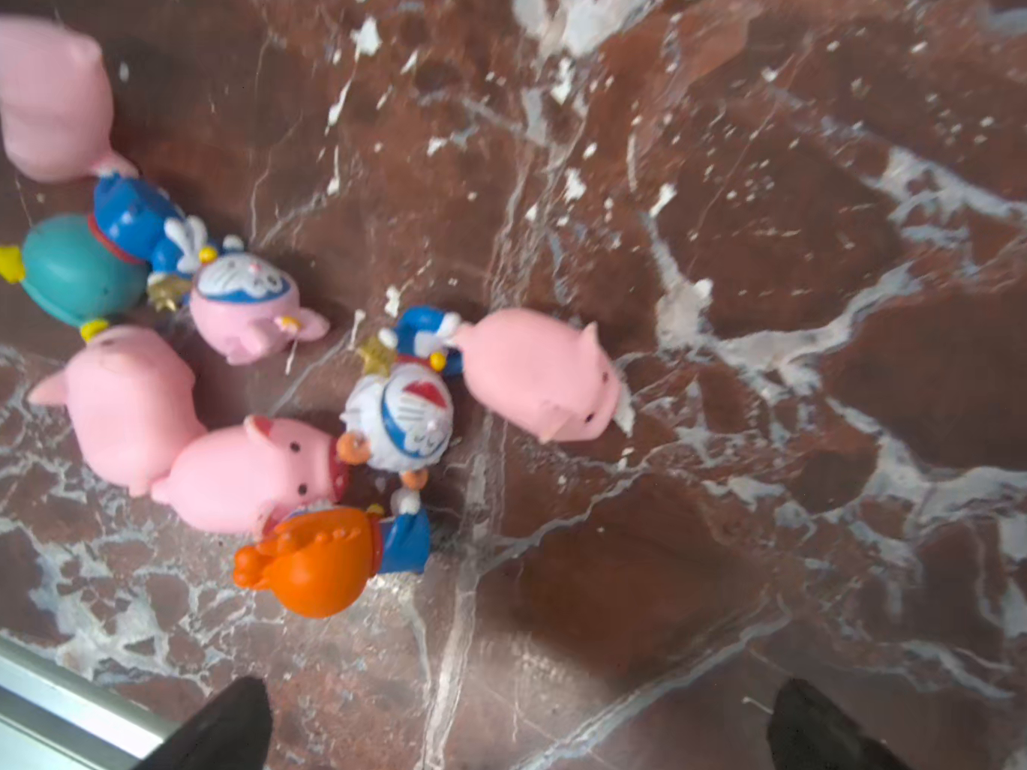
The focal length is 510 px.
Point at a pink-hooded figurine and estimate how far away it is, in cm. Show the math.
Location: (249, 316)
Edge pixels: (203, 267), (287, 345)
Span in pixels = √((287 − 203)² + (345 − 267)²) = 115 px
Physical span ≈ 3.1 cm
Distance from the camera = focal length × physical span ÷ span in pixels = 510 × 3.1 ÷ 115 = 13.7 cm
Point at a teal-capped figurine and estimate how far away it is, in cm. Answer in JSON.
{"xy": [84, 285], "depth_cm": 14.8}
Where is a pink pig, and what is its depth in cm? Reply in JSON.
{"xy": [124, 385], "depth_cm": 14.5}
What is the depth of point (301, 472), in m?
0.144
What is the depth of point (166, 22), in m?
0.170
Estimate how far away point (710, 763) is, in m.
0.158
